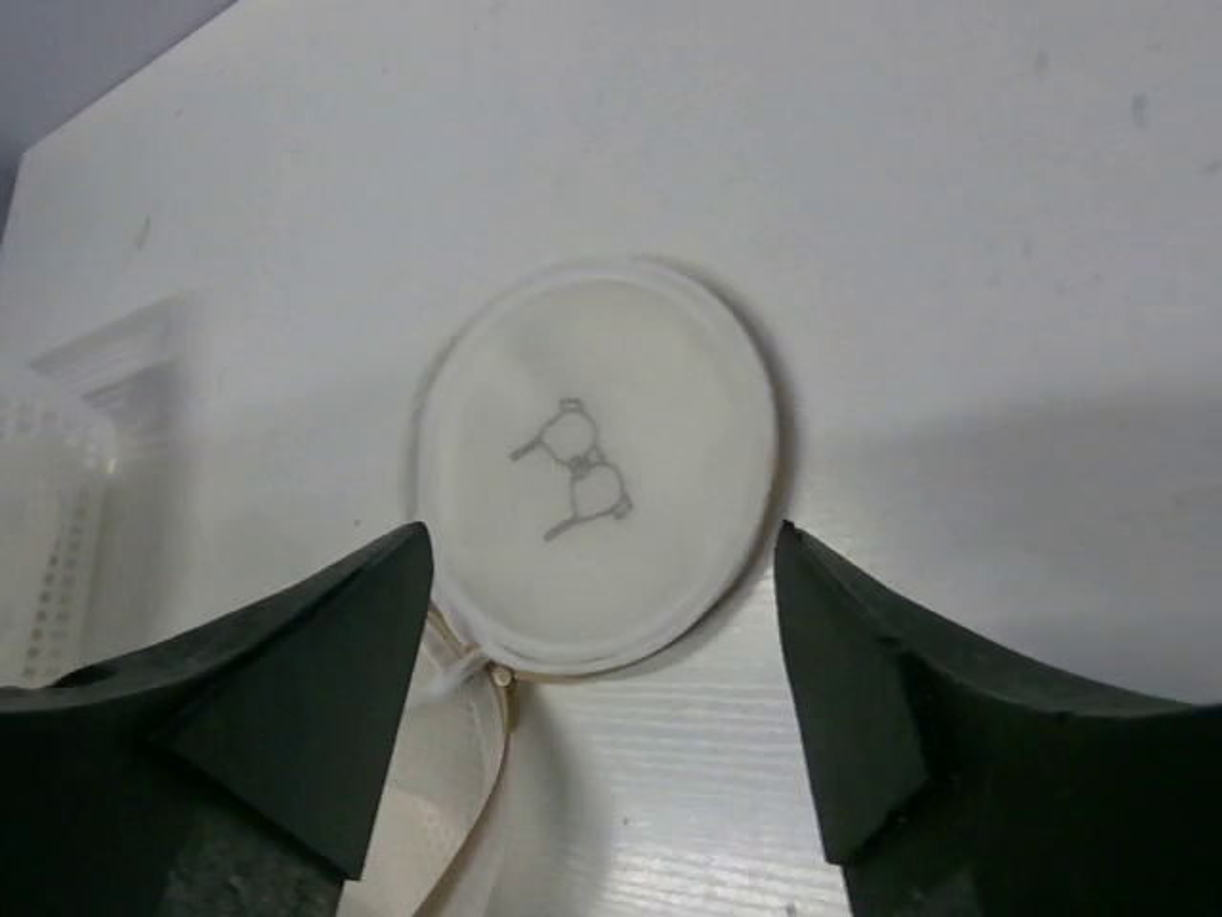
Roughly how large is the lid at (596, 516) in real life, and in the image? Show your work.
Physical size ≈ 16.8 cm
Opposite edges: (596, 262), (596, 671)
Apparent size = 671 − 262 = 409 px
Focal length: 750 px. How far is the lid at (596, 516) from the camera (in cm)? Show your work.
Depth = focal length × physical size ÷ apparent size = 750 × 16.8 ÷ 409 = 30.8 cm
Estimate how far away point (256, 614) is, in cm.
9.7
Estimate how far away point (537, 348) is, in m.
0.33
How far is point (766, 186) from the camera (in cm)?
29.0
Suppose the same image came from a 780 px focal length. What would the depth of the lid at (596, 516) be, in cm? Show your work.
Depth = focal length × physical size ÷ apparent size = 780 × 16.8 ÷ 409 = 32.0 cm
